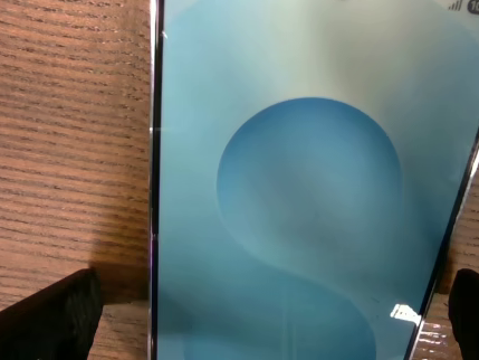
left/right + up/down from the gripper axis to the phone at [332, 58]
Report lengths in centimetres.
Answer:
1.2 centimetres right / 5.8 centimetres up.
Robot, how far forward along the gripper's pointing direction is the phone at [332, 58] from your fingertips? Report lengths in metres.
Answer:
0.006 metres.
